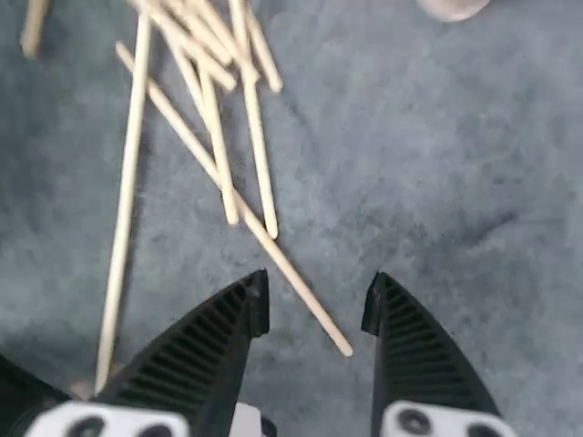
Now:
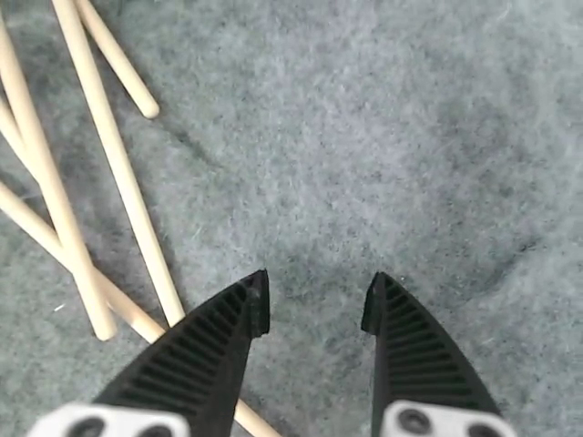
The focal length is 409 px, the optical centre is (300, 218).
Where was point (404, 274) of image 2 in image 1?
[419, 222]
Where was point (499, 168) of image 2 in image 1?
[497, 164]
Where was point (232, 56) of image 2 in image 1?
[333, 62]
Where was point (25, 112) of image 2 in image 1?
[208, 78]
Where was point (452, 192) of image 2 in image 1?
[460, 175]
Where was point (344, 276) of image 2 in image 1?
[379, 217]
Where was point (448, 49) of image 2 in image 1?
[477, 77]
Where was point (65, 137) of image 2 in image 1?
[222, 97]
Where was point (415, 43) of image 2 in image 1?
[456, 69]
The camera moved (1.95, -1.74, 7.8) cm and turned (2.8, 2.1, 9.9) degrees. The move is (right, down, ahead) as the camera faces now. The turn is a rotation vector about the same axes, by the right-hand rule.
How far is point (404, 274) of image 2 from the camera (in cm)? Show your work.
Match in image 1: (419, 222)
Lens distortion: small
Without the rotation = (419, 222) rotated by (-2.8, -2.1, -9.9) degrees = (404, 223)
Shift in y = 223 − 274 = -51 px
Pixels from centre = 223 − 218 = 5 px
Depth = (focal length × move down − pixels from centre × move ahead) / shift = (409 × (-1.74) − 5 × 7.8) / (-51) = (-711.66 − 39) / (-51) = -750.66 / (-51) = 14.7 cm
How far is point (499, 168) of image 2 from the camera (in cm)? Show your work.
Match in image 1: (497, 164)
Lens distortion: small
Without the rotation = (497, 164) rotated by (-2.8, -2.1, -9.9) degrees = (467, 154)
Shift in x = 467 − 499 = -32 px
Pixels from centre = 467 − 300 = 167 px
Depth = (focal length × move right − pixels from centre × move ahead) / shift = (409 × 1.95 − 167 × 7.8) / (-32) = (797.55 − 1302.6) / (-32) = -505.05 / (-32) = 15.8 cm
